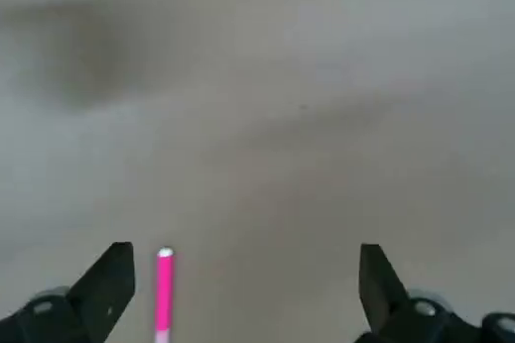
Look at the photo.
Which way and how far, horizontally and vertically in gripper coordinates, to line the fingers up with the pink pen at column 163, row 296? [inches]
left: 4.8 in; down: 7.4 in

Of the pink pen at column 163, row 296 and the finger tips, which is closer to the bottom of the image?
the pink pen at column 163, row 296

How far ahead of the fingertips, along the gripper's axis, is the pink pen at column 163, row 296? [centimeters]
around 27.1 cm

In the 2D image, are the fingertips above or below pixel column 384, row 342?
above

